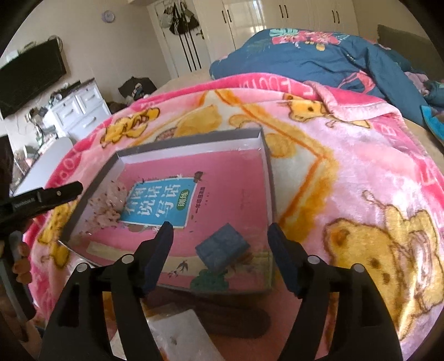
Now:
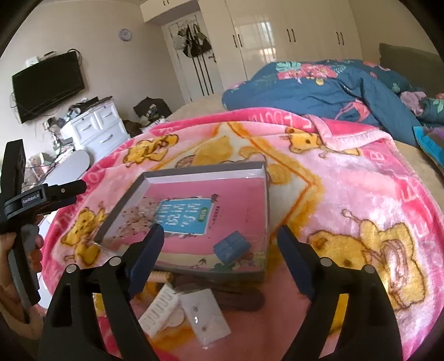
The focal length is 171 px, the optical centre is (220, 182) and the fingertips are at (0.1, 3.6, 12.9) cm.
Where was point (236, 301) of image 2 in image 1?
[231, 326]
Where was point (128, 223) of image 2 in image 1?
[95, 215]
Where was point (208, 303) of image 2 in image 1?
[192, 330]
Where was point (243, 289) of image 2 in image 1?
[241, 309]
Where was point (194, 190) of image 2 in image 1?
[174, 169]
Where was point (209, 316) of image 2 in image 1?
[193, 349]
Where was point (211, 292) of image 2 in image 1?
[195, 315]
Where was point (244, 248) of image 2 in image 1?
[240, 250]
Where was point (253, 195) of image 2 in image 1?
[249, 171]
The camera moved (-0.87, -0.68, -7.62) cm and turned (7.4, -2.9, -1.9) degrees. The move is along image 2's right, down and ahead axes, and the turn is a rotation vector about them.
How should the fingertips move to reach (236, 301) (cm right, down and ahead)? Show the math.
Same point in image 1: (231, 326)
Lens distortion: too large to triangulate
Depth ≈ 16.2 cm
Right of the camera ≈ 1.8 cm
Down from the camera ≈ 13.8 cm
From the fingertips = (right, down, depth) - fingertips = (1.8, 13.8, 16.2) - (0.1, 3.6, 12.9) = (1.7, 10.2, 3.3) cm
Between the fingers? no
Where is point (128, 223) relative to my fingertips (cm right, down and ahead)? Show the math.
Same point in image 1: (95, 215)
Lens distortion: too large to triangulate
Depth ≈ 28.5 cm
Right of the camera ≈ -17.7 cm
Down from the camera ≈ 7.8 cm
From the fingertips = (right, down, depth) - fingertips = (-17.7, 7.8, 28.5) - (0.1, 3.6, 12.9) = (-17.8, 4.2, 15.6) cm
Between the fingers? no
